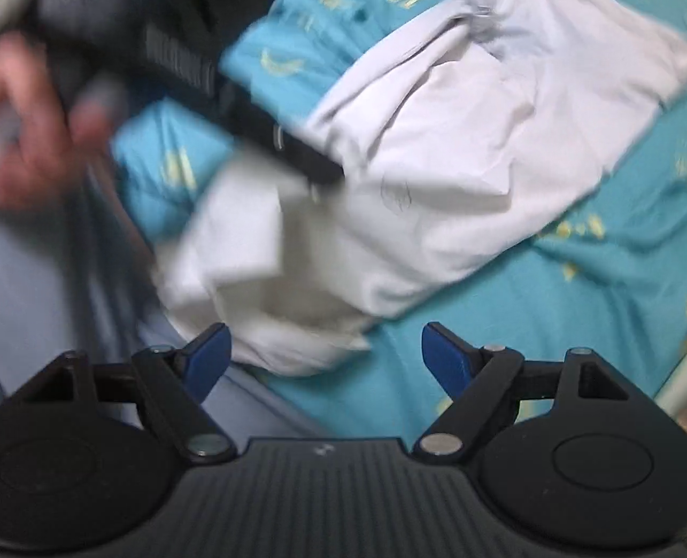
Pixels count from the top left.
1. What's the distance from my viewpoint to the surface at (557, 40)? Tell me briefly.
Close to 340 mm.
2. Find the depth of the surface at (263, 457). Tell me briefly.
About 56 mm.
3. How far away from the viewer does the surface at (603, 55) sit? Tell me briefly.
315 mm.
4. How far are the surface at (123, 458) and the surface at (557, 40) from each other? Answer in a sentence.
I get 495 mm.
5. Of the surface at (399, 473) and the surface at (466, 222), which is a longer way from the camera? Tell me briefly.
The surface at (466, 222).
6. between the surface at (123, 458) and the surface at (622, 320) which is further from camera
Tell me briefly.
Farther: the surface at (622, 320)
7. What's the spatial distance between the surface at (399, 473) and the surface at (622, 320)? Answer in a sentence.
They're about 288 mm apart.
